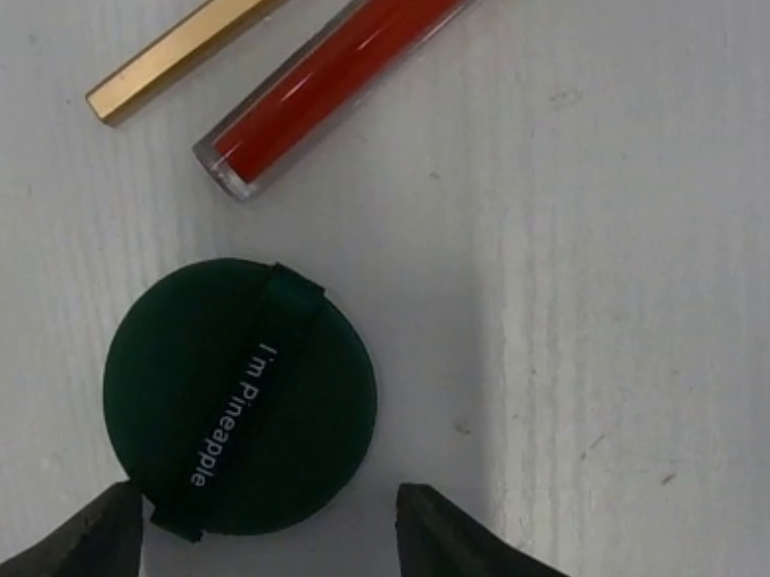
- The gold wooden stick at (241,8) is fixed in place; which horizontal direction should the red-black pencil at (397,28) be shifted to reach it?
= left
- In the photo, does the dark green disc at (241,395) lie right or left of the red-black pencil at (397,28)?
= left
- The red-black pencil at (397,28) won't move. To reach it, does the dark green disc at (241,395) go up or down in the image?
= up
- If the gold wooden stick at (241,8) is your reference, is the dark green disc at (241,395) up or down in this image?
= down
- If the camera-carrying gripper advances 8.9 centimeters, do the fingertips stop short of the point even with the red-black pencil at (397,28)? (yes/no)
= No
